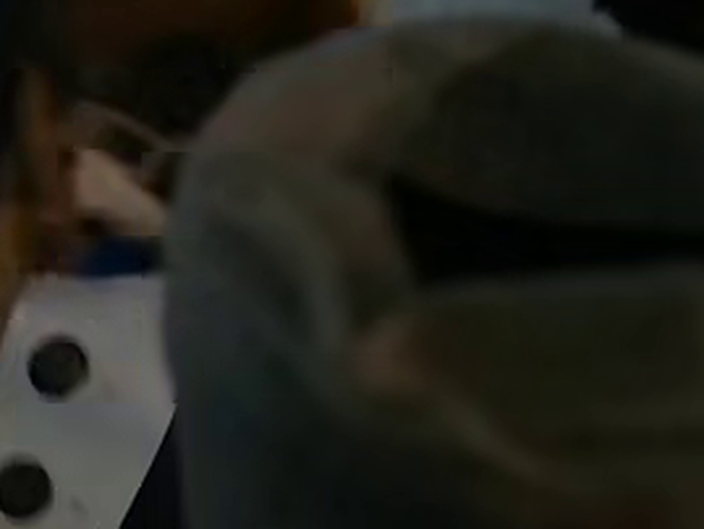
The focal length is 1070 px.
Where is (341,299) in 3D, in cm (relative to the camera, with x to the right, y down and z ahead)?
(-0.1, 0.3, 8.1)

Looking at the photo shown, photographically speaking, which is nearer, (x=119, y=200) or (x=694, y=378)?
(x=694, y=378)

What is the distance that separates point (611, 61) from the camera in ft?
0.29

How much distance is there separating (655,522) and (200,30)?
86.7 centimetres

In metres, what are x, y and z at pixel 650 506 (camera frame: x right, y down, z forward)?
(0.021, 0.017, 0.080)

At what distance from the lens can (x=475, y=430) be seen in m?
0.08

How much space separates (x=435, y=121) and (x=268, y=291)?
0.02m

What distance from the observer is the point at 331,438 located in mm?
81

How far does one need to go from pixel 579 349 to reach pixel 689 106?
2.2 centimetres

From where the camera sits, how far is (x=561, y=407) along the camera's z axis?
0.265ft

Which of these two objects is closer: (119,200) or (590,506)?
(590,506)

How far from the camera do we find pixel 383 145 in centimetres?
8.9

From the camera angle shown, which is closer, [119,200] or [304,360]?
[304,360]

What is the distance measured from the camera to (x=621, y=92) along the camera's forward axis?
0.287 feet

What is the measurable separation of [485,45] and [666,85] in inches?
0.57

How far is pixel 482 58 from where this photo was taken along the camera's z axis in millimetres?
89

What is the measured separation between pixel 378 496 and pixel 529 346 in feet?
0.05

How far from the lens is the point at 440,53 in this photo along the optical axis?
90 mm

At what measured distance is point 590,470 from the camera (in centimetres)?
7.9

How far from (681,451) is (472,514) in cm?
1.6

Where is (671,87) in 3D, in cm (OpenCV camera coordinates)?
(2.5, -1.4, 8.7)
